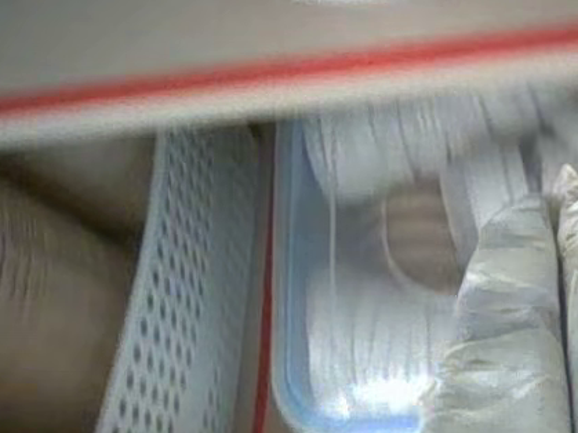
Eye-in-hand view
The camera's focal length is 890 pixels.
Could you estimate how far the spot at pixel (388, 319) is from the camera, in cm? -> about 46.9 cm
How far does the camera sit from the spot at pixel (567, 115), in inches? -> about 19.2 in
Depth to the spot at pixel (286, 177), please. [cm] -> about 52.9 cm
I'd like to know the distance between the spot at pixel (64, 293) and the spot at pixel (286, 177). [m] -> about 0.141 m
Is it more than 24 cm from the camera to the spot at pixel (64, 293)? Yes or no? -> yes
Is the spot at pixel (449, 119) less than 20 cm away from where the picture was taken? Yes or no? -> no
